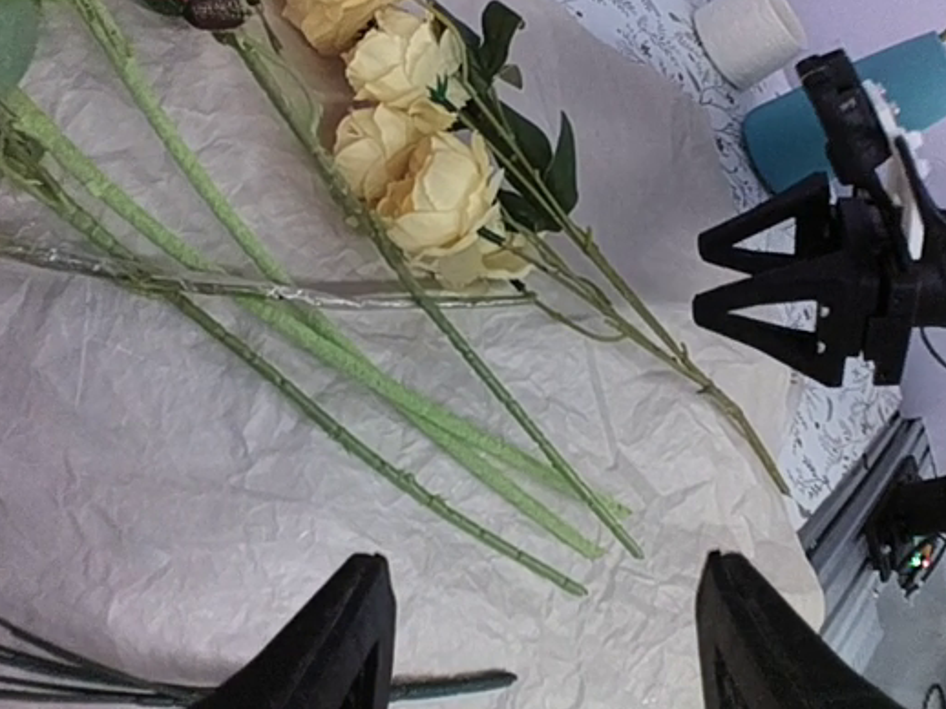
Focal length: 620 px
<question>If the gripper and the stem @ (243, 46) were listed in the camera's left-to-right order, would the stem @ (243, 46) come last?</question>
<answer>no</answer>
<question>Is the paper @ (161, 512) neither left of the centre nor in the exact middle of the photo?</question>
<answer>no</answer>
